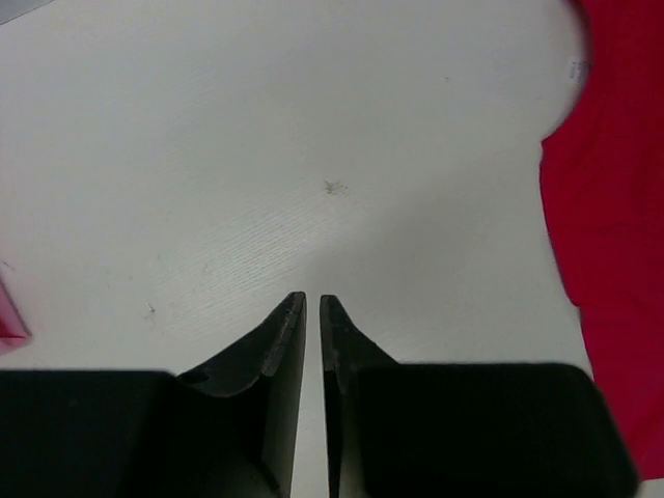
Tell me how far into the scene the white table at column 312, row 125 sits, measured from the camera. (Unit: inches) 14.1 inches.
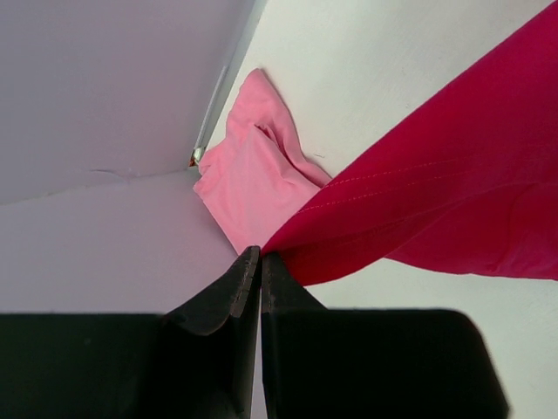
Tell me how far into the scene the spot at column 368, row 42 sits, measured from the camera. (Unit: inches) 15.3 inches.
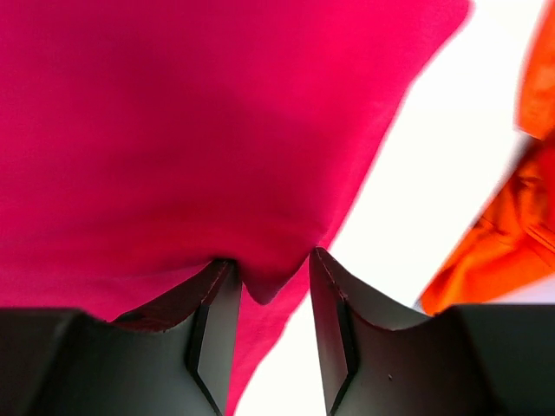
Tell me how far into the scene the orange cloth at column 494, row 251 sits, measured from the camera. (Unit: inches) 13.1 inches.
